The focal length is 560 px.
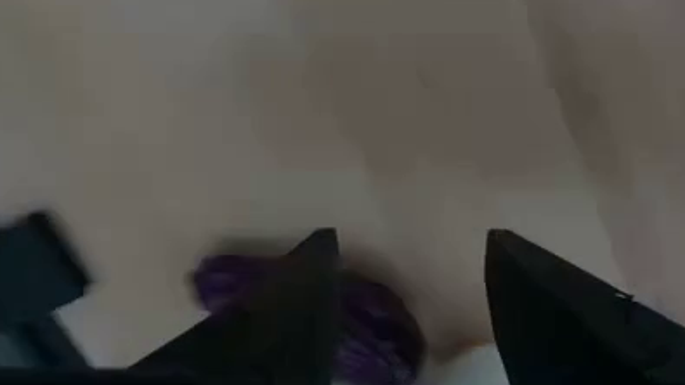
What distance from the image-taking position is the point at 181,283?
0.154m

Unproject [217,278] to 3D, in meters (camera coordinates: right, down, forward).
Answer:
(-0.031, 0.021, 0.146)

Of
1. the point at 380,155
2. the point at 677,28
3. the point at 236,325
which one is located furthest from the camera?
the point at 380,155

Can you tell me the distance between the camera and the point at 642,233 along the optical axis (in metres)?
0.124

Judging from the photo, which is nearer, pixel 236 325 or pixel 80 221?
pixel 236 325

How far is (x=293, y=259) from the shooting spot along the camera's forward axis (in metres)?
0.092

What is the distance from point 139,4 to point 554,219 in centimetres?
10.5

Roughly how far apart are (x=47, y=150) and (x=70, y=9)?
37 millimetres

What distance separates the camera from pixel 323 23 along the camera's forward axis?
119 millimetres

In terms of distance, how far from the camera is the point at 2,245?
151 millimetres

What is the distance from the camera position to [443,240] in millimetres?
134

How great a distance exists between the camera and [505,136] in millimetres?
121

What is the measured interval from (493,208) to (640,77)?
0.041 metres

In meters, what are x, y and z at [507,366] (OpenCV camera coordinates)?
(0.028, 0.029, 0.096)

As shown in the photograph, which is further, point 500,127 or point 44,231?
point 44,231

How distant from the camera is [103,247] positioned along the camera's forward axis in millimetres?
154

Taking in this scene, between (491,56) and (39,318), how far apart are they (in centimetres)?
14.0

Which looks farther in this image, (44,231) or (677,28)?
(44,231)

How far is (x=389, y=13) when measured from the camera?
4.54 inches

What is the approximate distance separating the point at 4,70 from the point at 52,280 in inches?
2.19

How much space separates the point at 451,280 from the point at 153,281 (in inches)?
3.12

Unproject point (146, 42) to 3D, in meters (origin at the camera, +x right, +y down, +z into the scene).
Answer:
(-0.044, -0.034, 0.128)

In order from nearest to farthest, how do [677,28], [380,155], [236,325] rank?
[236,325] < [677,28] < [380,155]
